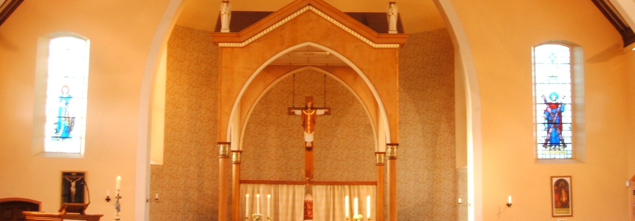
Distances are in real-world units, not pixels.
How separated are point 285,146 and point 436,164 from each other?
13.3 feet

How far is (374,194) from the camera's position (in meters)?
17.0

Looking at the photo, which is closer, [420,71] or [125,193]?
[125,193]

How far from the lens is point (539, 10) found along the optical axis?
16109 mm

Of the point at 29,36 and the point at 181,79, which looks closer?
the point at 29,36

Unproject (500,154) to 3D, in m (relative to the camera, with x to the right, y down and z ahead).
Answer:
(3.86, 0.93, 15.66)

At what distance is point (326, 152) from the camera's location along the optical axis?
1994 cm

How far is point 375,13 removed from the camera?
16.5m

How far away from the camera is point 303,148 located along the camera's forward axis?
783 inches

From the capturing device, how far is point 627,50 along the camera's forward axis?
15.8 m

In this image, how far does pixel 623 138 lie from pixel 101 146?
11.0m

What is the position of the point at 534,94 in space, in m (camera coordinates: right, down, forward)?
(4.77, -0.35, 16.28)

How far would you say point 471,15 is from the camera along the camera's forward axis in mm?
15992

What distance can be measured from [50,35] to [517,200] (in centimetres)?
1037

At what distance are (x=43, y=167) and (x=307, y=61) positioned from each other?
6.24 meters

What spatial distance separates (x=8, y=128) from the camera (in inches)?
590

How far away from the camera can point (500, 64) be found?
15.9 metres

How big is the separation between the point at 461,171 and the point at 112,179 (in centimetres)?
816

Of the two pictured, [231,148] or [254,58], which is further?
[231,148]

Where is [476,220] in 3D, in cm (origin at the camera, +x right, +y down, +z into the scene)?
(332, 230, 1545)

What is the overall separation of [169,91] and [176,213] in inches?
115
